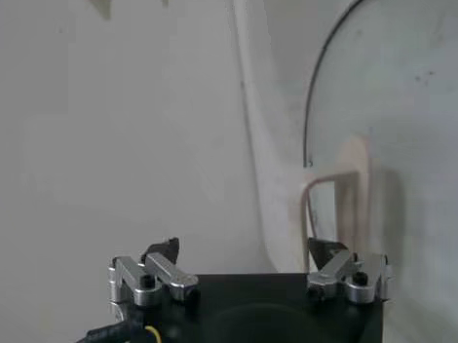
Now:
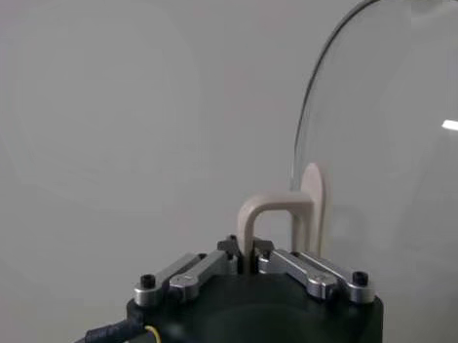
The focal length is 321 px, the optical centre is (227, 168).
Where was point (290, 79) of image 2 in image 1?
[84, 86]
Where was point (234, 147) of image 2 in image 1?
[26, 153]
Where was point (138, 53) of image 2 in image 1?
out of view
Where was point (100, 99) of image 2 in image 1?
out of view
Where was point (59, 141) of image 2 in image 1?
out of view
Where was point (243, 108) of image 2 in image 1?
[35, 112]
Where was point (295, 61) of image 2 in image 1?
[89, 69]
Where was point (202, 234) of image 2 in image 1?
out of view
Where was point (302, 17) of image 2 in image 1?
[94, 27]
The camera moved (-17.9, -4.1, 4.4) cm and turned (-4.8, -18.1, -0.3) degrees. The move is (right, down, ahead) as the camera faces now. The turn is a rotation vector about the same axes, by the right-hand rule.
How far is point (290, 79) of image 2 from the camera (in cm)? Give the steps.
Same point in image 1: (84, 86)
Lens distortion: small
Corrected for the turn = (84, 86) rotated by (4.8, 18.1, 0.3) degrees = (192, 64)
Disparity in x = 192 - 290 = -98 px
Pixels from centre = 192 - 227 = -35 px
Depth = (focal length * move right - pixels from centre * move ahead) / disparity = (321 * (-17.9) - (-35) * 4.4) / (-98) = (-5745.9 - (-154)) / (-98) = -5591.9 / (-98) = 57.1 cm
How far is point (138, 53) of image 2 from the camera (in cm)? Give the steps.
Same point in image 1: out of view, so can't triangulate
Depth by eye: about 60.9 cm
